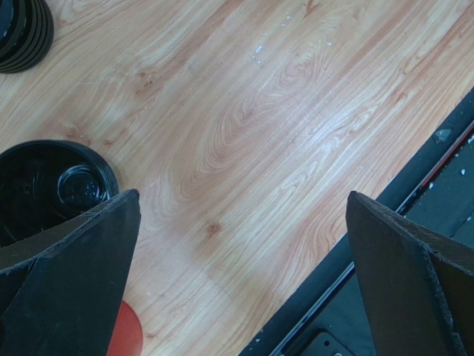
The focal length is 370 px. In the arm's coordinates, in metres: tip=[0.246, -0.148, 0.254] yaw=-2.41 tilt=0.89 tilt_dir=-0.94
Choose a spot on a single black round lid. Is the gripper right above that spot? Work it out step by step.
Single black round lid: pixel (43, 190)
Where the gripper would land: (216, 174)
Offset right in the image ≈ -0.154 m
Offset up in the image ≈ -0.012 m
Image right, in the arm's axes = (cos(yaw), sin(yaw)) = (cos(-2.41), sin(-2.41)) = (-0.744, -0.668)
Image up, in the arm's axes = (-sin(yaw), cos(yaw)) = (0.668, -0.744)
Move = offset right × image right + offset up × image up = -0.154 × (-0.744, -0.668) + (-0.012) × (0.668, -0.744) = (0.107, 0.112) m
New position = tip + move = (0.246, -0.148) + (0.107, 0.112) = (0.353, -0.036) m
Distance to move = √(0.107² + 0.112²) = 0.155 m
Lined up (within 0.02 m)? 0.155 ≥ 0.02, so no
